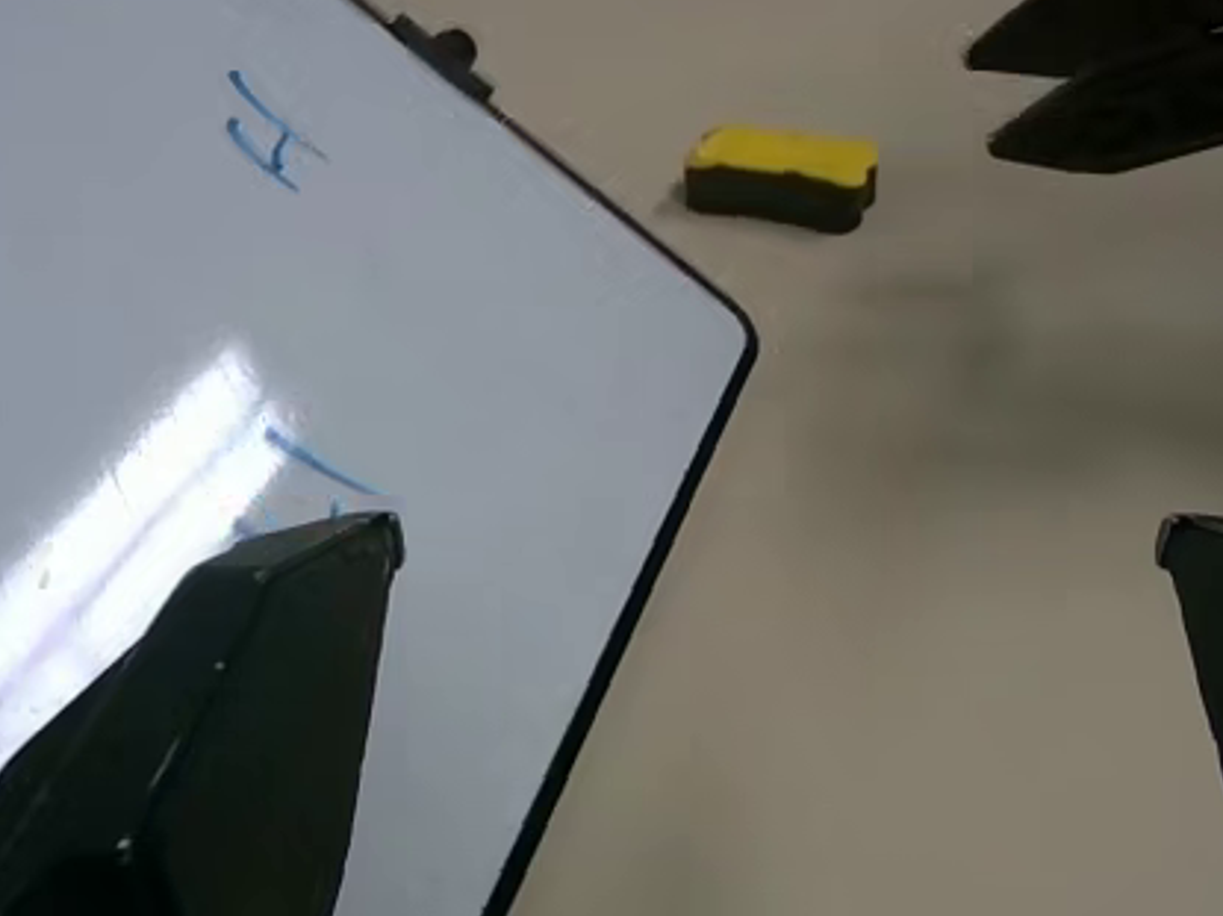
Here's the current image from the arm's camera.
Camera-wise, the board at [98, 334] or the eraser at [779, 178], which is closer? The board.
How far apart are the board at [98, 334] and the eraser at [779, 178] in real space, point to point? 0.263 meters.
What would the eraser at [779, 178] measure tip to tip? 0.071 meters.
